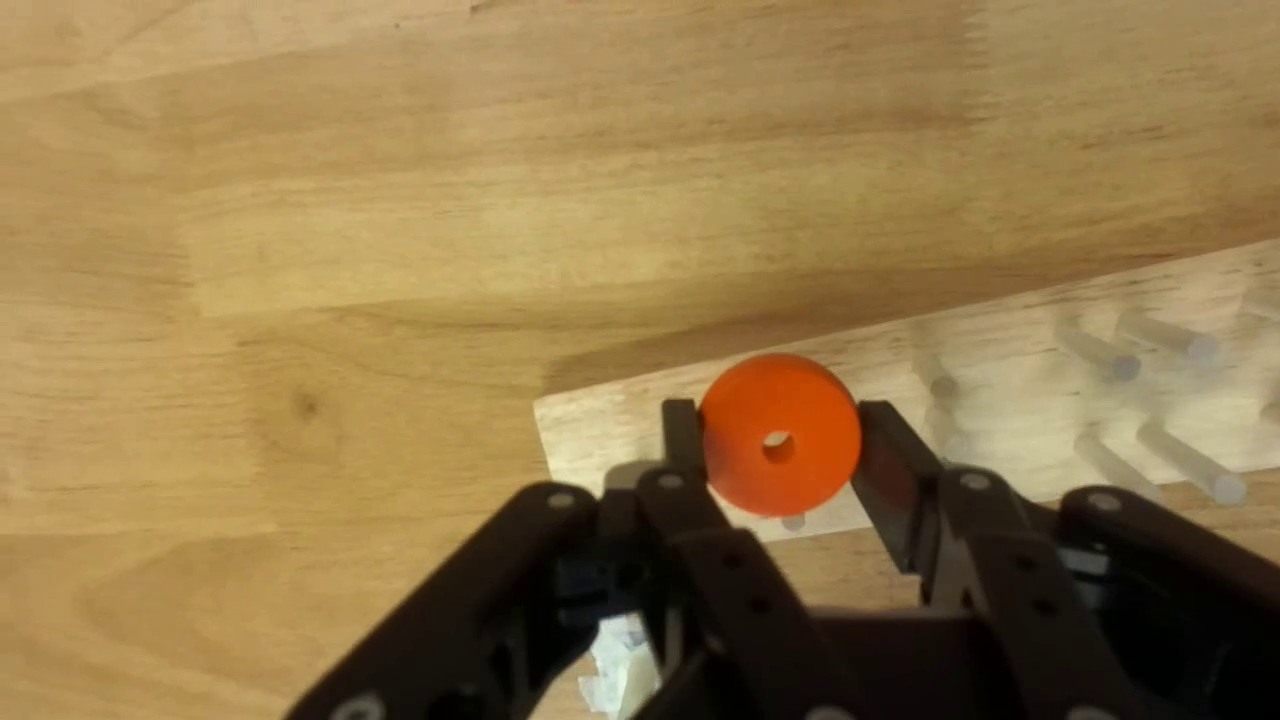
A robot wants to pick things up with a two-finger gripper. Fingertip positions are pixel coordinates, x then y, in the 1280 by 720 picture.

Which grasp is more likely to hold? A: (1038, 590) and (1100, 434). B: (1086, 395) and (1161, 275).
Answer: B

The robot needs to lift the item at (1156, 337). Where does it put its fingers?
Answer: [[1077, 400], [1165, 266]]

